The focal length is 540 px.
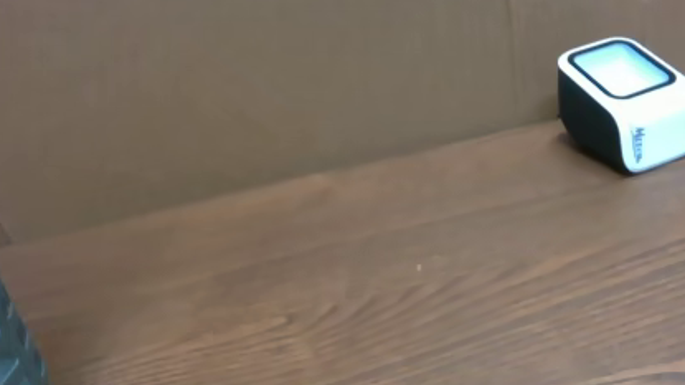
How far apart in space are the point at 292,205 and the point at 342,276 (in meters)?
0.159

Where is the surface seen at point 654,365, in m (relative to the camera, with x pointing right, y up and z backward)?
(0.176, -0.098, -0.280)

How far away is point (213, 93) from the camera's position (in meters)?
0.630

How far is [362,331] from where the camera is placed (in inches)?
14.73

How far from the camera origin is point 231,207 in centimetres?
61.5

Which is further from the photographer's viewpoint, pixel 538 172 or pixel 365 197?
pixel 365 197

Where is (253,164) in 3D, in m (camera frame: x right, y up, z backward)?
(-0.105, 0.033, -0.665)

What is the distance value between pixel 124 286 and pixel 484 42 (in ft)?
1.453

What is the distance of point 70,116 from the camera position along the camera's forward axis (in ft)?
2.152

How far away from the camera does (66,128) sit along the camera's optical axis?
66.3 cm

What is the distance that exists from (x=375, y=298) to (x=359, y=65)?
0.980 ft

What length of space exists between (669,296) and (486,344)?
4.85 inches

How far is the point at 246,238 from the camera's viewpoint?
542 mm

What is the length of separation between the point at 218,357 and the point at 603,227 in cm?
31.0

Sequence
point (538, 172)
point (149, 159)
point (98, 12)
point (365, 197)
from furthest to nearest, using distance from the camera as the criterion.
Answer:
point (149, 159), point (98, 12), point (365, 197), point (538, 172)

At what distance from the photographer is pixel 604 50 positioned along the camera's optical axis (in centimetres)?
50.6

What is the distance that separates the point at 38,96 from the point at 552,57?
1.894 feet

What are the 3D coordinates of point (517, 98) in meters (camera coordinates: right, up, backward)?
(0.202, 0.108, -0.608)

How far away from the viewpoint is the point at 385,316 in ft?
1.248

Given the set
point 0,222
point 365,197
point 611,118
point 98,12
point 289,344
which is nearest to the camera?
point 289,344

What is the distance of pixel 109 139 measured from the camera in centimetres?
66.5

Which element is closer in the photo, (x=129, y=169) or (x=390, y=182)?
(x=390, y=182)

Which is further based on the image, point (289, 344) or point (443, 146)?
point (443, 146)
